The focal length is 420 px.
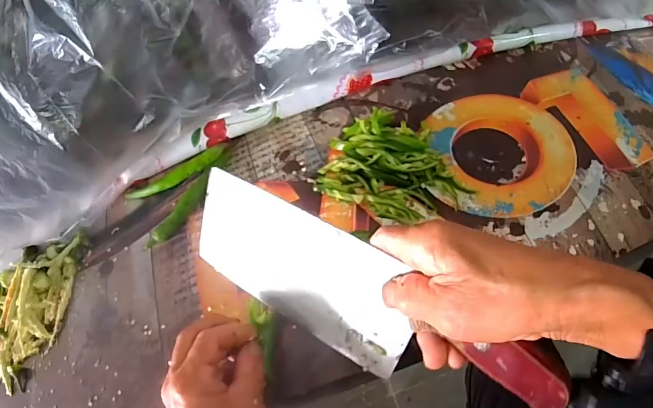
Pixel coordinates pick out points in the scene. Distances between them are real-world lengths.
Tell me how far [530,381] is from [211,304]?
260 mm

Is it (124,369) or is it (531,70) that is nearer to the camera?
(124,369)

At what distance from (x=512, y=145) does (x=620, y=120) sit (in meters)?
0.133

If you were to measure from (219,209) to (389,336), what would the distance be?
155mm

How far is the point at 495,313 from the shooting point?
0.177 m

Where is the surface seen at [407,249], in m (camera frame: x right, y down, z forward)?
(0.043, 0.023, 0.216)

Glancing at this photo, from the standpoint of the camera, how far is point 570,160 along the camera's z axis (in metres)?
0.329

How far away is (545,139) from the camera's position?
0.347 metres

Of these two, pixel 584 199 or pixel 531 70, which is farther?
pixel 531 70

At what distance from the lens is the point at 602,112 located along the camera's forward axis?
1.137 ft

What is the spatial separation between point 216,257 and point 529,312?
0.770ft

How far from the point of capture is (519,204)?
0.316m

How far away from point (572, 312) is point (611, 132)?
0.880 ft

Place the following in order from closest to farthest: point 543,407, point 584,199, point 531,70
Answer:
point 543,407
point 584,199
point 531,70

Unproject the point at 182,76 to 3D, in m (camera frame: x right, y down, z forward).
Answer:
(-0.159, -0.151, 0.440)

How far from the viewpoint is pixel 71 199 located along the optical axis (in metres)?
0.367

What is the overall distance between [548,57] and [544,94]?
69 mm

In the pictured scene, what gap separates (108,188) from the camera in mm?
404

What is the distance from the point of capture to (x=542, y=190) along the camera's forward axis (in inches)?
12.55

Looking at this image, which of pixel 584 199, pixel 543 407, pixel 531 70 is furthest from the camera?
pixel 531 70

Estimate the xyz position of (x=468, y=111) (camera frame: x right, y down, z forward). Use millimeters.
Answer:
(136, -95, 382)

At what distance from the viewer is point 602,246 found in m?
0.279
